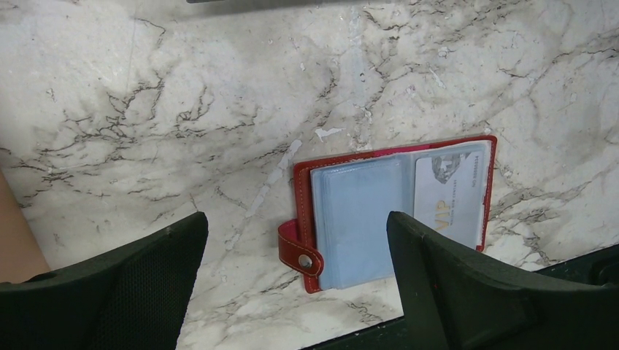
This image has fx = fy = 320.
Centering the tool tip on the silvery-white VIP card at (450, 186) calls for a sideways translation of 11.1 centimetres to the right.
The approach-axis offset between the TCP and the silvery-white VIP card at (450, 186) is 6.5 centimetres.
